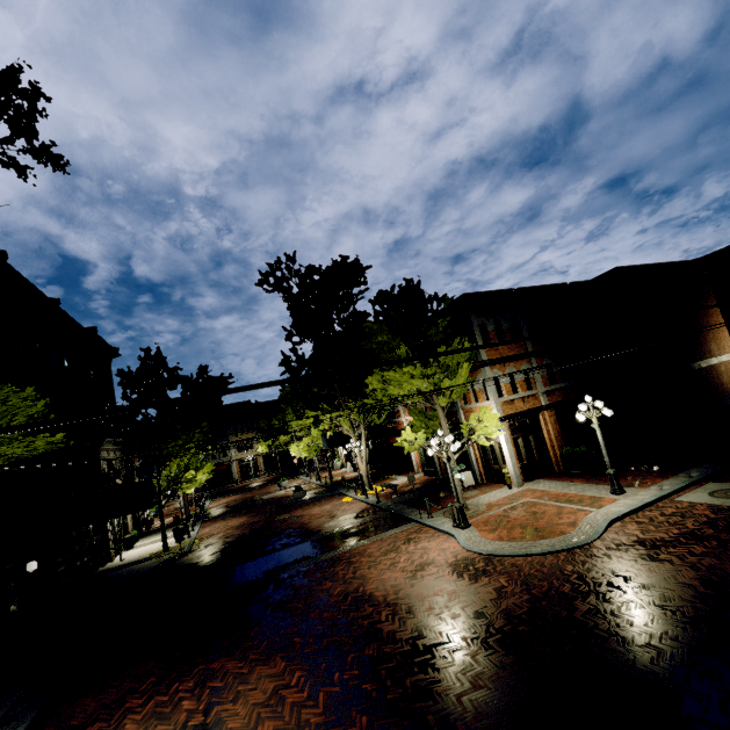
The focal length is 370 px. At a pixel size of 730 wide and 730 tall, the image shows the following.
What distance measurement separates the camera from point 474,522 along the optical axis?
14140 millimetres

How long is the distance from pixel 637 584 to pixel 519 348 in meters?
12.8

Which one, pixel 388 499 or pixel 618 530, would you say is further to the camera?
pixel 388 499

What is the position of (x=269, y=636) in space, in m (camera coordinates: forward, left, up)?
(9.54, 2.46, -7.02)

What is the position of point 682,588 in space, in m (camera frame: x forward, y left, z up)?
(7.65, -6.58, -4.64)

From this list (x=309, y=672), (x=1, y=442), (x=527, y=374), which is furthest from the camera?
(x=527, y=374)

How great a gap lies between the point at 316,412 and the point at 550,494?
15.6m

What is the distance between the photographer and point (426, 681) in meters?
6.74

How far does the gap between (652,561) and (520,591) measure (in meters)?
3.26

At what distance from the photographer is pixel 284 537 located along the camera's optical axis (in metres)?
18.8

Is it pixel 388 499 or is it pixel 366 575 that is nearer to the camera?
pixel 366 575

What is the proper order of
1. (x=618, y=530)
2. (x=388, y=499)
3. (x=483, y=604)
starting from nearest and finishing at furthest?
(x=483, y=604), (x=618, y=530), (x=388, y=499)

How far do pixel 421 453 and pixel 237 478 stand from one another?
3613 cm

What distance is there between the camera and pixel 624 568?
8.92 metres

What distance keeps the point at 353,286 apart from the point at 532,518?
17115mm

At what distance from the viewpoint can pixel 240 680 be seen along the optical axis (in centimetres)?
801

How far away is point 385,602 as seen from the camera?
9.90 m

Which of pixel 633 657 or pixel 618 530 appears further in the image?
pixel 618 530

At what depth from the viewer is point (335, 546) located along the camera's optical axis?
15574 millimetres

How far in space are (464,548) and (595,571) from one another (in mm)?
4018

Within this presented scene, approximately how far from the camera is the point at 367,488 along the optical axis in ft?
74.6

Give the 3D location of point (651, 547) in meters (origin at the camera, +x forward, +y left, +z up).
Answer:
(9.58, -7.42, -4.73)

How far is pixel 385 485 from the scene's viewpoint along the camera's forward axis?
2278 centimetres
